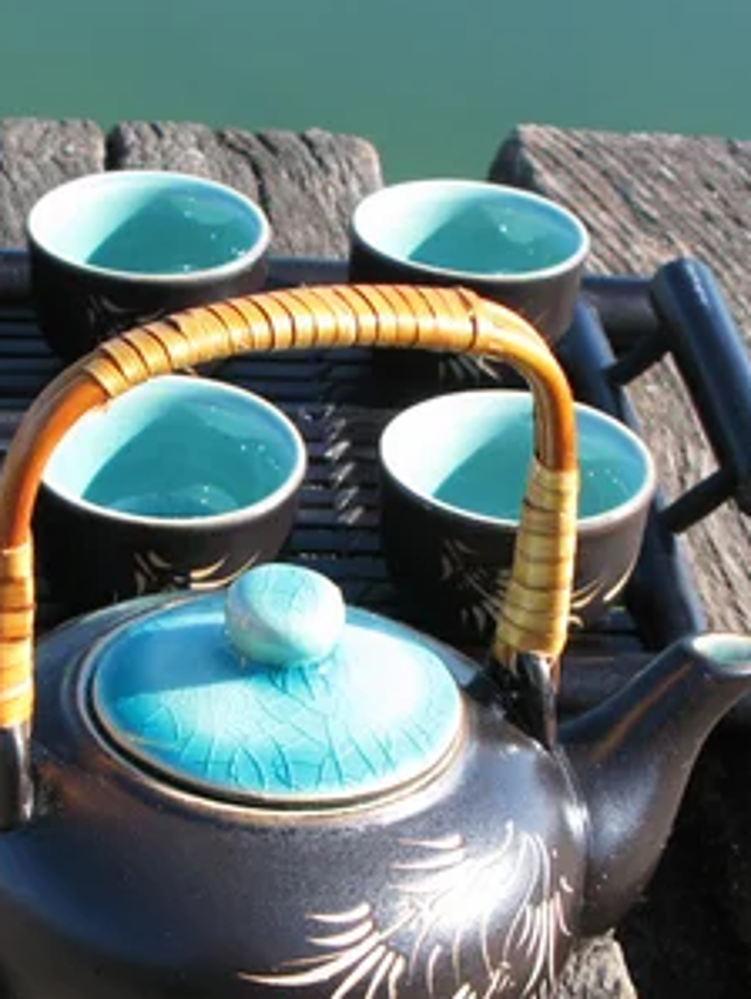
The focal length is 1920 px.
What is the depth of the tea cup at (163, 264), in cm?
59.4
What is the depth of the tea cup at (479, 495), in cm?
48.4
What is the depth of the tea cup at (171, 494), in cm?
49.3
